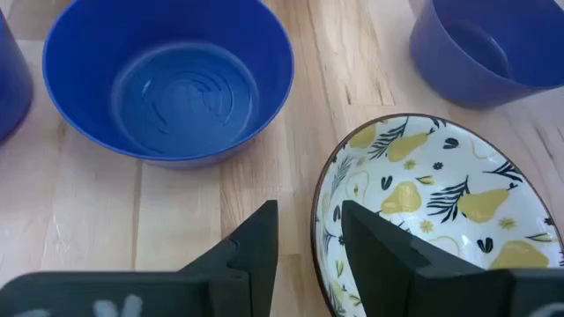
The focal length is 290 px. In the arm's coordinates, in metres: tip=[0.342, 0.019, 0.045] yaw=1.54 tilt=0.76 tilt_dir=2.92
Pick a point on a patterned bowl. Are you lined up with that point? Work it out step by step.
Patterned bowl: at (431, 198)
Where the gripper would land if lowered vertically: (284, 229)
Gap right in the picture ≈ 0.091 m
Gap up in the picture ≈ 0.021 m
Picture right, in the arm's axes = (cos(yaw), sin(yaw)) = (cos(1.54), sin(1.54)) = (0.031, 1.000)
Picture up, in the arm's axes = (-sin(yaw), cos(yaw)) = (-1.000, 0.031)
Move = gap right × picture right + gap up × picture up = 0.091 × (0.031, 1.000) + 0.021 × (-1.000, 0.031) = (-0.018, 0.092) m
New position = tip + move = (0.342, 0.019) + (-0.018, 0.092) = (0.324, 0.111) m
Length of the move = √((-0.018)² + 0.092²) = 0.094 m
Lined up (within 0.02 m)? 0.094 ≥ 0.02, so no
